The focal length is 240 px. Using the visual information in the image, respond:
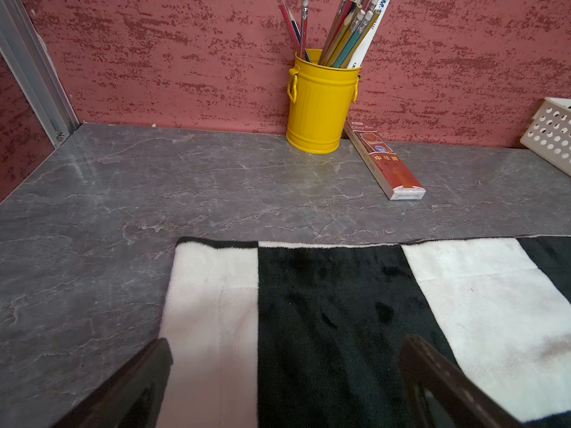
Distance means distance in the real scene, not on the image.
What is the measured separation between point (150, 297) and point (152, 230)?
0.232ft

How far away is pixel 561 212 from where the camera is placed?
0.350 meters

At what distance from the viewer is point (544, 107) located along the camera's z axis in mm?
455

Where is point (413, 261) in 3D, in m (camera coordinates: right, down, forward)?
(0.131, 0.046, 0.246)

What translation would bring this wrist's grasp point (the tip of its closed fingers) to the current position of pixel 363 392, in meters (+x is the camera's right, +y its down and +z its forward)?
(0.054, 0.067, 0.072)

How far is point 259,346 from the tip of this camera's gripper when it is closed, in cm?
9.7

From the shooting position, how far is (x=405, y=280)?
0.232 metres

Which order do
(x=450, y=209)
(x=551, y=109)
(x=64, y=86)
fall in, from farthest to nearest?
1. (x=551, y=109)
2. (x=64, y=86)
3. (x=450, y=209)

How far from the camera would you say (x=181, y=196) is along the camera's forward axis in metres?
0.284

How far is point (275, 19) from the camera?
33.8 centimetres

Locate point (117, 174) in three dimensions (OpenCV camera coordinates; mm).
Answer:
(-209, -46, 297)

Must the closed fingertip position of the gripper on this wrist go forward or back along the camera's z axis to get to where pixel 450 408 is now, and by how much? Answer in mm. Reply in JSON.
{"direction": "back", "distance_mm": 27}

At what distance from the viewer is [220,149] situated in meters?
0.359

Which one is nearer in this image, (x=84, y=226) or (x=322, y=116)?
(x=84, y=226)

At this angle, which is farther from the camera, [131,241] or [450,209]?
[450,209]

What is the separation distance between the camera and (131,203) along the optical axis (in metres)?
0.267

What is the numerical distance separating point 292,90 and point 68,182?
30.2 centimetres

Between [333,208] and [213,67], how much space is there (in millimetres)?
275

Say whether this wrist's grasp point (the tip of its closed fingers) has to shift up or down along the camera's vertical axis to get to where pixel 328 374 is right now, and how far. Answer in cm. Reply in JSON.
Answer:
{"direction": "down", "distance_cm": 5.8}

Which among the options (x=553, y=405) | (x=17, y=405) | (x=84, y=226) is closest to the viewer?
(x=17, y=405)

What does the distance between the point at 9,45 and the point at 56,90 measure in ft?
0.200

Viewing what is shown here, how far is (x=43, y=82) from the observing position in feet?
1.098

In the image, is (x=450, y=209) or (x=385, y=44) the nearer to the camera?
(x=450, y=209)

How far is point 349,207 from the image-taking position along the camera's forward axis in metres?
0.305

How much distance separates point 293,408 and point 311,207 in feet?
0.626

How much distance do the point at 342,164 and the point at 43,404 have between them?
0.372m

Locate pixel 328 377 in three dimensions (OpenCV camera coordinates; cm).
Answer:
(3.1, 10.9, 17.2)
